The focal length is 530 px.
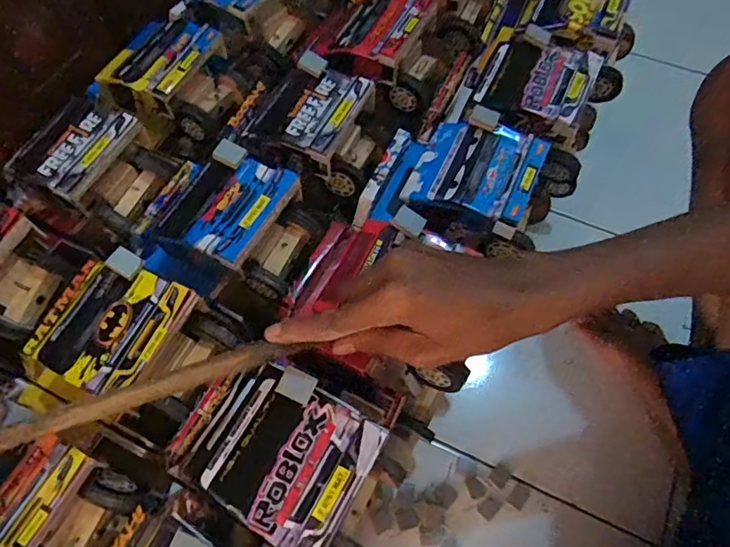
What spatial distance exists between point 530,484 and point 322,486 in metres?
0.396

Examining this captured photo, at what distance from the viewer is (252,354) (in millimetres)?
355

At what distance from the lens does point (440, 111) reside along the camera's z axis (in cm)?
55.2

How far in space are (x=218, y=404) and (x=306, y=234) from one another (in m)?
0.173

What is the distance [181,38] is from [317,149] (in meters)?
0.212

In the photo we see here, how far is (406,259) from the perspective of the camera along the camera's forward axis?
343 mm

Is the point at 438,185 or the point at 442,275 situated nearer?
the point at 442,275

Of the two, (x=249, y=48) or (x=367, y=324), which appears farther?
(x=249, y=48)

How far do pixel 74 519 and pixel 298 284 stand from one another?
0.244m

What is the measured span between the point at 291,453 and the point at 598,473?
1.531 feet

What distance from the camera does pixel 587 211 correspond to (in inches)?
32.00

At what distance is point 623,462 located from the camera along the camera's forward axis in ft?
2.203

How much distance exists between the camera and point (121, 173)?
20.58 inches

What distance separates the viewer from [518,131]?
491 mm

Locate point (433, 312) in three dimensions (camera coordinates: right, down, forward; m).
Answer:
(0.043, 0.024, 0.335)

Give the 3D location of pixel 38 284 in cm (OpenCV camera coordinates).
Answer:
(-29.2, 0.9, 47.0)

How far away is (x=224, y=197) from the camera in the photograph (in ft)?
1.501

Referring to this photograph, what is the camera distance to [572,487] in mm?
662

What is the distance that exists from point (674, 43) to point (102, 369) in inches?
65.54

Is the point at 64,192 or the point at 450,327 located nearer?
the point at 450,327

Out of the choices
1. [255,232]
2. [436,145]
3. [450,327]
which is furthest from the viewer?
[436,145]

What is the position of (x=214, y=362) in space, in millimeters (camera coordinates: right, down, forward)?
(-99, 58, 348)

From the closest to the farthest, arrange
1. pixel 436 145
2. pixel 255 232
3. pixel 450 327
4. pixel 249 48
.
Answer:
pixel 450 327 < pixel 255 232 < pixel 436 145 < pixel 249 48
